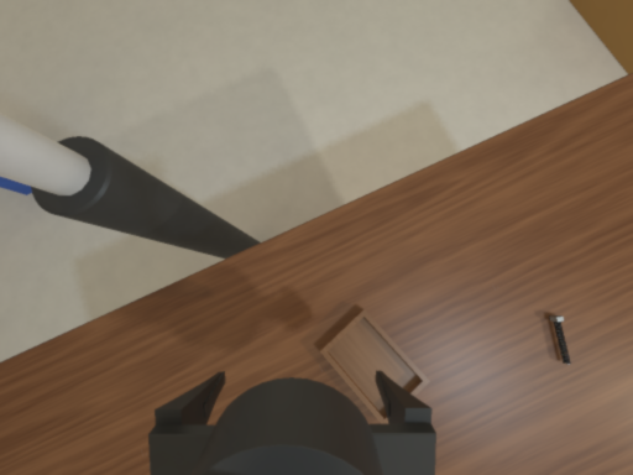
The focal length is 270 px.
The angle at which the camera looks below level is 79°.
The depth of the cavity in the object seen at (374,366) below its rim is 9mm.
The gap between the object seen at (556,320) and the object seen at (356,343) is 121mm.
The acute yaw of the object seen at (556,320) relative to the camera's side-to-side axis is 85°.
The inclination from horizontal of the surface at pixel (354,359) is 0°.
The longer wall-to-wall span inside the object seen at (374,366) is 73mm.
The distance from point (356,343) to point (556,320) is 180mm.
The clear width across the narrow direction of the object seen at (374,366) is 47mm.
